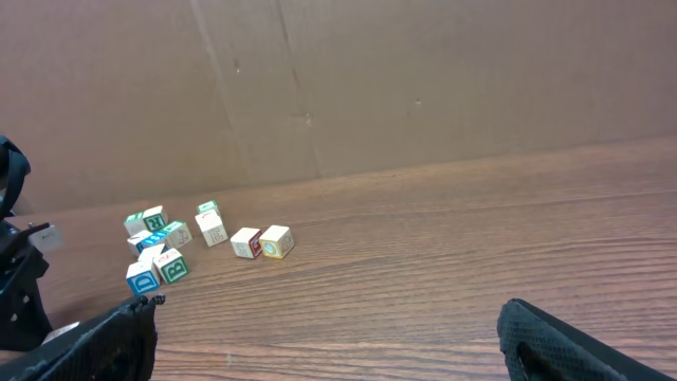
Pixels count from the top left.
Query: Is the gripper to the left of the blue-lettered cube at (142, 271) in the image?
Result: No.
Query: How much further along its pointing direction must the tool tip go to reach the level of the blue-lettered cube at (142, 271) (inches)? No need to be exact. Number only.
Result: 11
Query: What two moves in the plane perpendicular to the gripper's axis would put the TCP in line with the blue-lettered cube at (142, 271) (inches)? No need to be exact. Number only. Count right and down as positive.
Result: (-10, 8)
